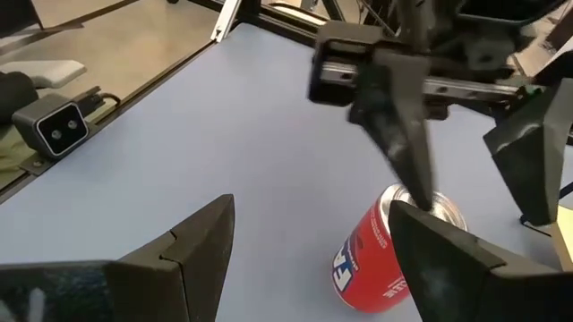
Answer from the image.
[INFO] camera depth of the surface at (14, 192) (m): 0.264
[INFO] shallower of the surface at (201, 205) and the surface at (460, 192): surface at (201, 205)
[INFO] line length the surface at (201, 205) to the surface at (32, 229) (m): 0.141
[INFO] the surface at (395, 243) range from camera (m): 0.098
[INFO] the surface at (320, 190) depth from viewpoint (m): 0.342
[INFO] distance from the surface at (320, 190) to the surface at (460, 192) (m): 0.203
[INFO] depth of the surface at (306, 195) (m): 0.333
